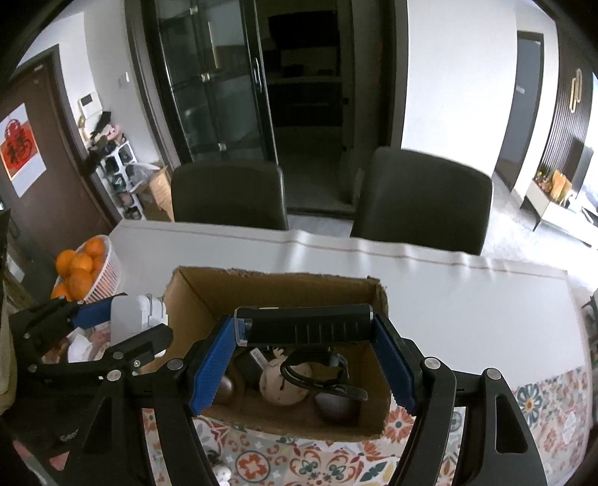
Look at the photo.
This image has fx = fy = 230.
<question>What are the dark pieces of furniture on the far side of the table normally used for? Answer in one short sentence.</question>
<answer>They are normally used for sitting on.</answer>
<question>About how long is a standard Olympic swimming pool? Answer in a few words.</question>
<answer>50 metres long</answer>
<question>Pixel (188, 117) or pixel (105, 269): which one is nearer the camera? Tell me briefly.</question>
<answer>Pixel (105, 269), I think.</answer>
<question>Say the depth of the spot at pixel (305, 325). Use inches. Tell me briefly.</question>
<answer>4.3 inches.</answer>
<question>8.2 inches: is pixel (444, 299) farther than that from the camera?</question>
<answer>Yep</answer>
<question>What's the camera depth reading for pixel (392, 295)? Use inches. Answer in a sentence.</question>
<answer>It's 14.6 inches away.</answer>
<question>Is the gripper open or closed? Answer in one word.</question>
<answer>Open</answer>
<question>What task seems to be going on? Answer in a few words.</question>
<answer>Moving items into or out of a box</answer>
